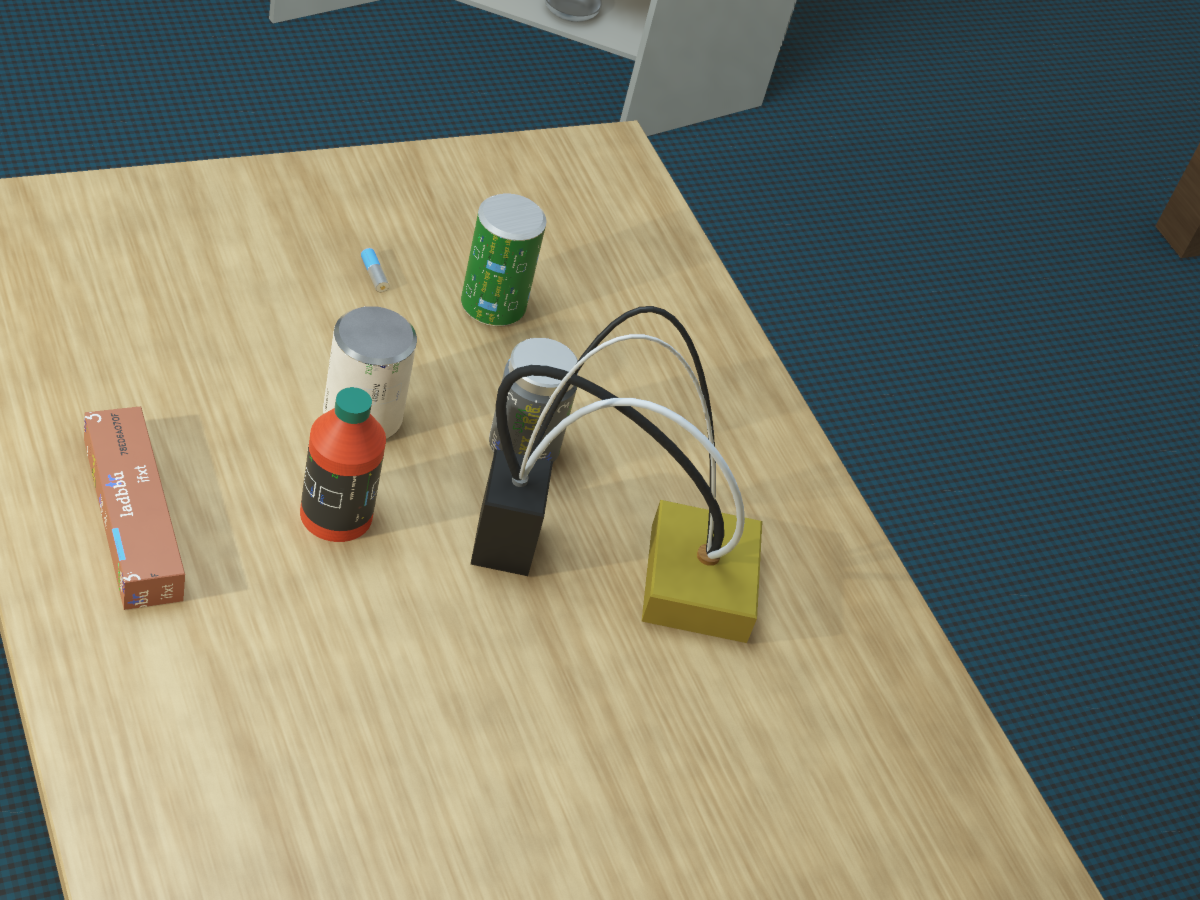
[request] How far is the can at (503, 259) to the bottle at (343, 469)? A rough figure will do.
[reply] About 1ft.
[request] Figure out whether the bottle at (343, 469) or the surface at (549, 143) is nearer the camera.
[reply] The bottle at (343, 469).
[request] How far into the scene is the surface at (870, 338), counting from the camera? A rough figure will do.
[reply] About 10ft.
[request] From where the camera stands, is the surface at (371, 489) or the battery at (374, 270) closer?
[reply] The surface at (371, 489).
